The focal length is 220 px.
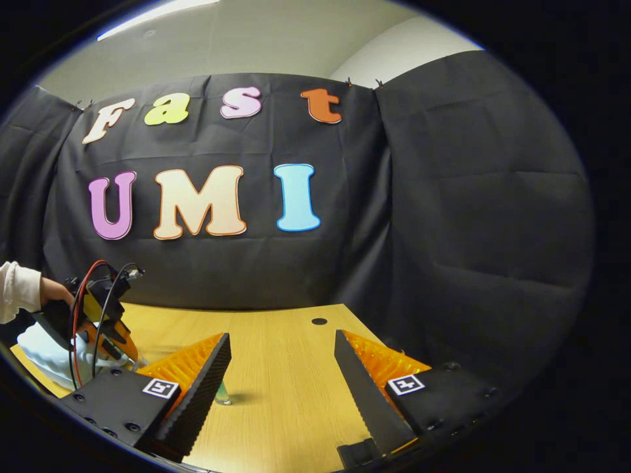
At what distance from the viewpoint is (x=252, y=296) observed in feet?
2.50

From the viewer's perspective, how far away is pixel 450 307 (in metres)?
0.63

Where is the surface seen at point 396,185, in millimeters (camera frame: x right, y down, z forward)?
(374, -259, 883)

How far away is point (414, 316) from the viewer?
2.558ft

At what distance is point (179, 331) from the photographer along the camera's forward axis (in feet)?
1.71

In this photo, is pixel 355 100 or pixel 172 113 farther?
pixel 355 100

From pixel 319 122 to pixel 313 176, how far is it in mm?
320

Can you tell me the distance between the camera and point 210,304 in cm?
71.9

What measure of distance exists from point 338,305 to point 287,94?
1.13 m

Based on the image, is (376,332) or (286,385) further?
(376,332)

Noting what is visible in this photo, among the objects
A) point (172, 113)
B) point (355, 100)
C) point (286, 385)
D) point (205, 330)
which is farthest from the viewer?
point (355, 100)

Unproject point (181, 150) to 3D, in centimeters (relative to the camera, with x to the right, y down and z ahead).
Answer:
(-53.0, -41.3, 66.8)

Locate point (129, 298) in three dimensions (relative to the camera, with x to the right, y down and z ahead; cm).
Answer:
(-80.6, 30.9, 61.4)

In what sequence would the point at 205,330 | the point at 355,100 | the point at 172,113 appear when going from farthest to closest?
the point at 355,100, the point at 172,113, the point at 205,330

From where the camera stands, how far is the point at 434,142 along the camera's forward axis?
665mm

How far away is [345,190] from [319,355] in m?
0.69

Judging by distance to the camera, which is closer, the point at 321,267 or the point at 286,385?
the point at 286,385

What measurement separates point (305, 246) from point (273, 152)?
453mm

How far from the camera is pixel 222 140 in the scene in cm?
72.3

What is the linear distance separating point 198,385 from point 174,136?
97.8 cm

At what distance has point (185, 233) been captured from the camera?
0.68m

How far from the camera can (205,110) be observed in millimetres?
695

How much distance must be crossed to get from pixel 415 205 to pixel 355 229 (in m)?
0.28
